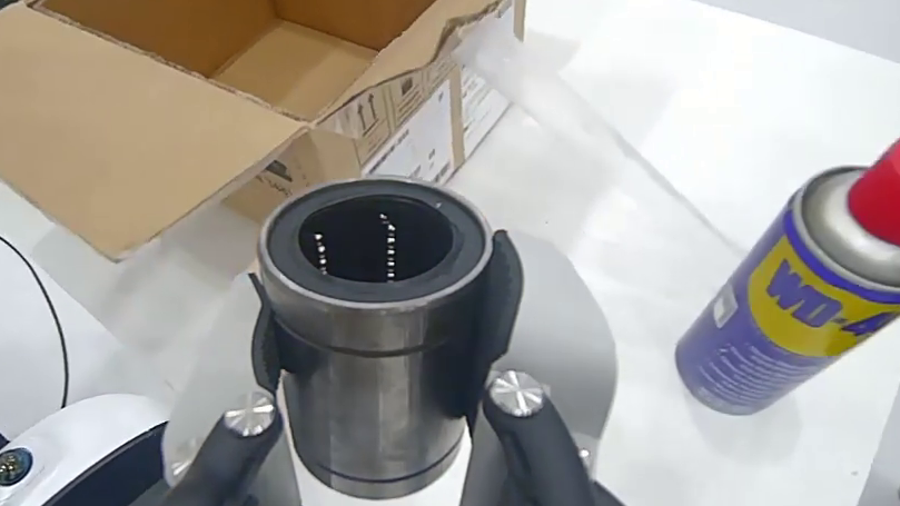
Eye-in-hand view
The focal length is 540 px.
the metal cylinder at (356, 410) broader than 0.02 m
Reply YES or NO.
YES
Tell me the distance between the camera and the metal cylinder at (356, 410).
roughly 0.111 m
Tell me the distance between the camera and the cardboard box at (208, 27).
roughly 0.531 m
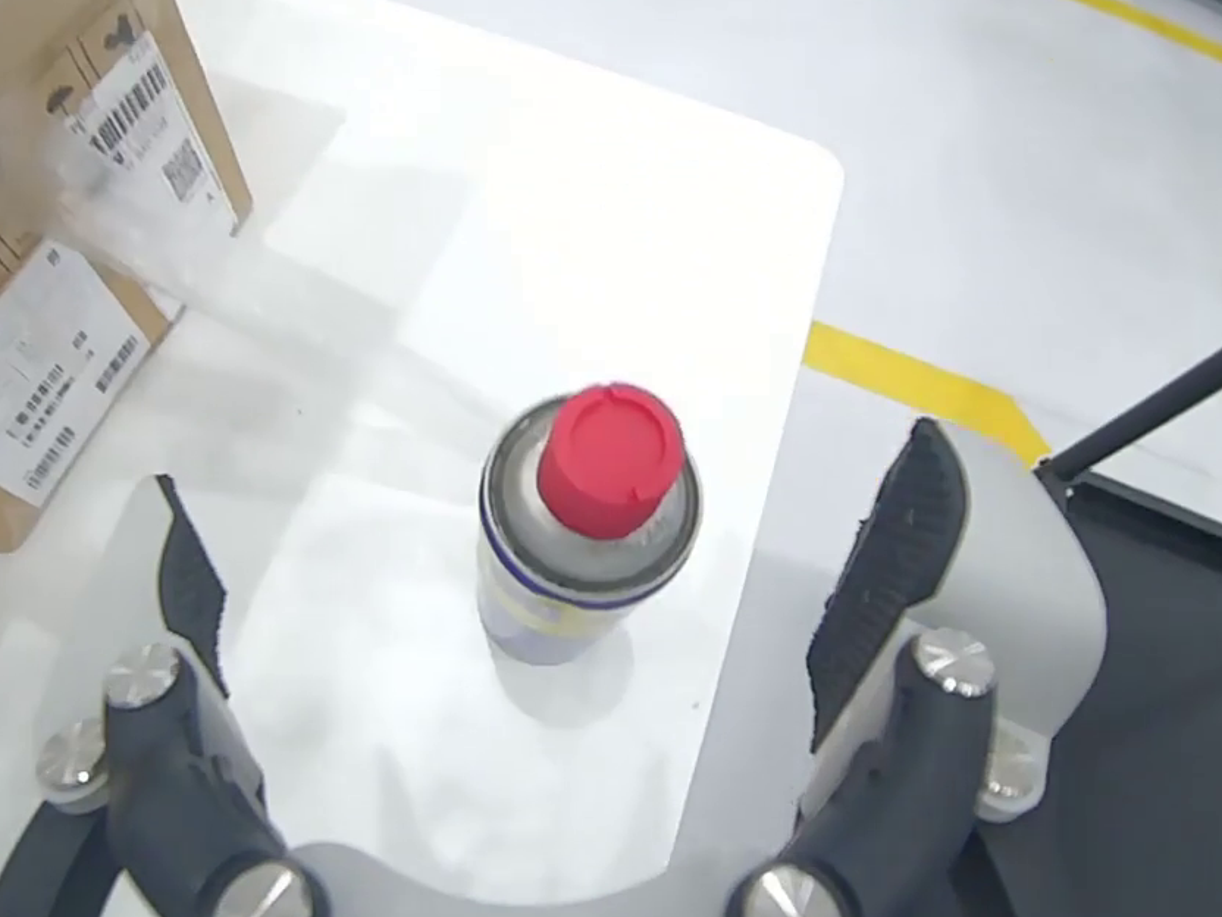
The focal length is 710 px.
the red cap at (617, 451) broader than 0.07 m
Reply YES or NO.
NO
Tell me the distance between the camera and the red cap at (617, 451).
roughly 0.170 m
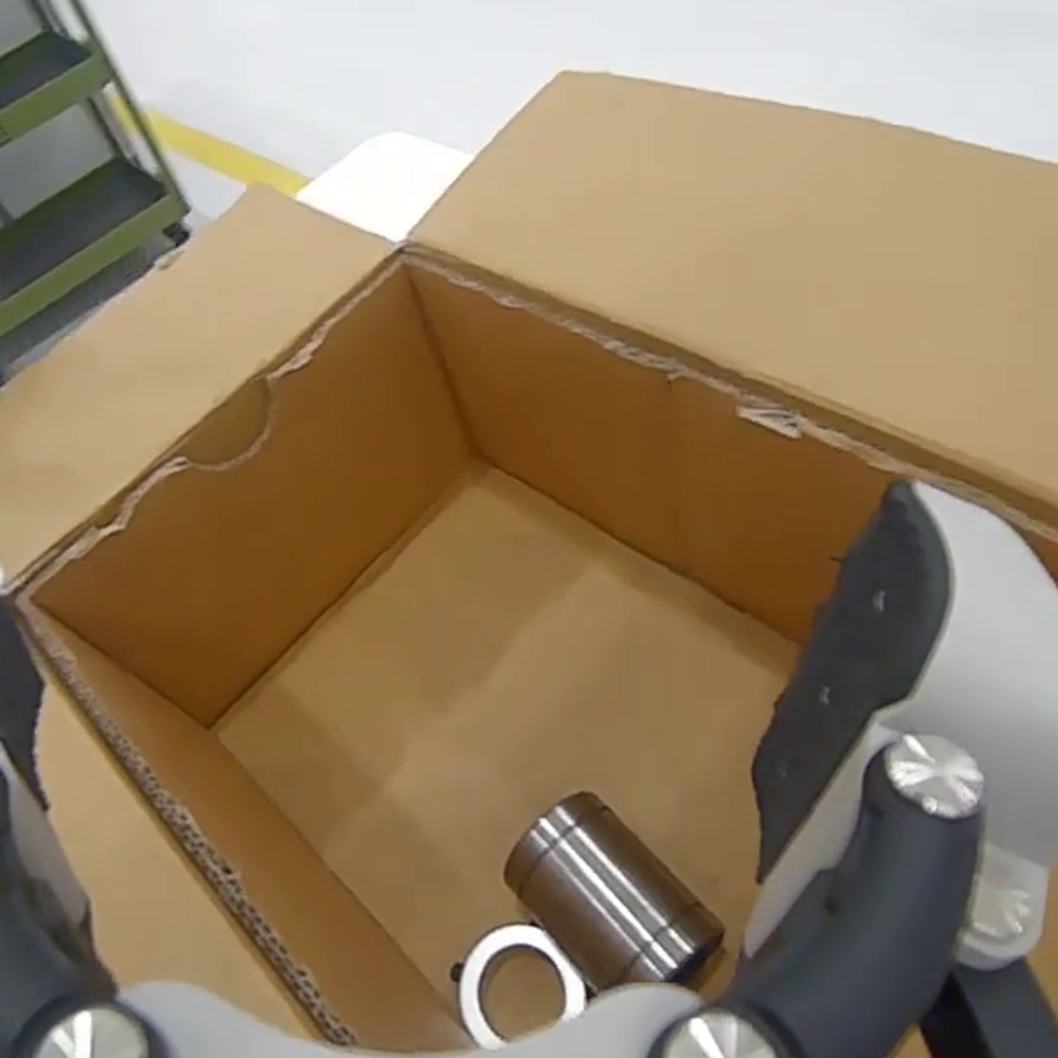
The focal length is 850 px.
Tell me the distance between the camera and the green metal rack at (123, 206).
roughly 1.873 m
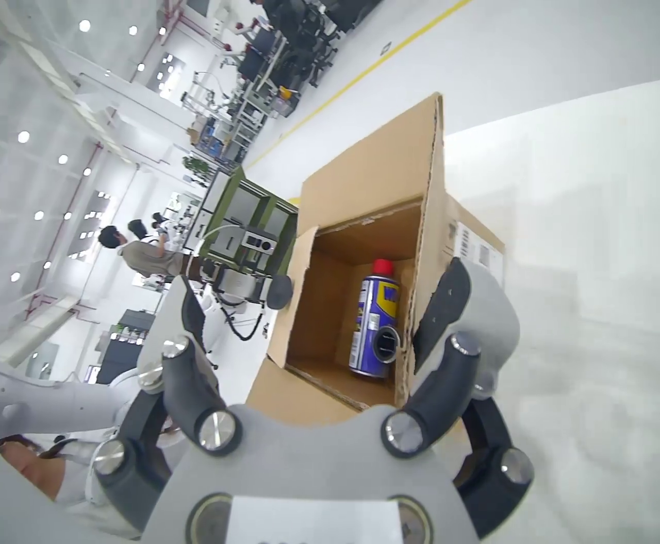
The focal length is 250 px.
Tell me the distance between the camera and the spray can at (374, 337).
roughly 0.388 m
